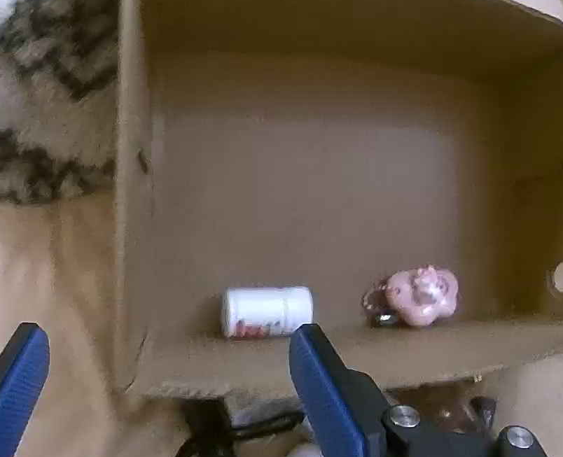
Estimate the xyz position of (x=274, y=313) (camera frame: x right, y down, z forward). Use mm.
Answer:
(-3, 45, 229)

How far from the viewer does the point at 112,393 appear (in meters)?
0.209

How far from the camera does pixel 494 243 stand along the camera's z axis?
0.970ft

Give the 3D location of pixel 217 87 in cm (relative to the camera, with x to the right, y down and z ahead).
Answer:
(-3.7, -8.6, 25.3)

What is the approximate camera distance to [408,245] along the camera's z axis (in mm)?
276

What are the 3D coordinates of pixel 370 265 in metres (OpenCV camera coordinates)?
(0.057, 0.023, 0.269)

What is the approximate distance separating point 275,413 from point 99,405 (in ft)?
0.314

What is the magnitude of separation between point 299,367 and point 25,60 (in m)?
0.208

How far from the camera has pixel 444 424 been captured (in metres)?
0.242

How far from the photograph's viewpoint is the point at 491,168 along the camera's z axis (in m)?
0.299

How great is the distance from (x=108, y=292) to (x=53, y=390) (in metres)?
0.065

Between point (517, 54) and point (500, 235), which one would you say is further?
point (500, 235)

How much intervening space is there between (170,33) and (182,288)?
0.483 ft

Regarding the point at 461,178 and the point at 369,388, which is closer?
the point at 369,388

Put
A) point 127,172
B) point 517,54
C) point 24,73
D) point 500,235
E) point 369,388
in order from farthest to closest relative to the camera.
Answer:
point 500,235, point 517,54, point 24,73, point 127,172, point 369,388

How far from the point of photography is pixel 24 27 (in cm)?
18.4

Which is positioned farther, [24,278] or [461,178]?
[461,178]

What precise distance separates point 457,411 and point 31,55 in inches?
13.11

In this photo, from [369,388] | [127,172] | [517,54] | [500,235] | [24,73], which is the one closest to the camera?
[369,388]

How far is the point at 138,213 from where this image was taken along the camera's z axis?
176mm

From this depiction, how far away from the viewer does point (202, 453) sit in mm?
204

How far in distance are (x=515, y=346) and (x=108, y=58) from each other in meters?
0.275

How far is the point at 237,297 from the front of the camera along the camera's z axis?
227 millimetres
